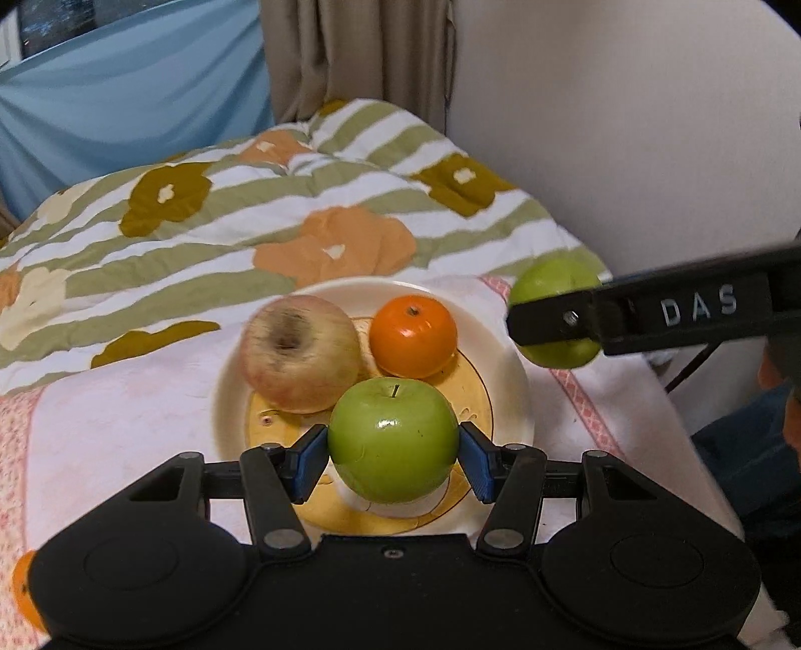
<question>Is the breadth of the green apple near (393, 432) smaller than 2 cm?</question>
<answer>no</answer>
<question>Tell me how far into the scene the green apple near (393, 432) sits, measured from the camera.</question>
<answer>12.6 cm</answer>
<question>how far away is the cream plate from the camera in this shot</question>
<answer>25.2 cm</answer>
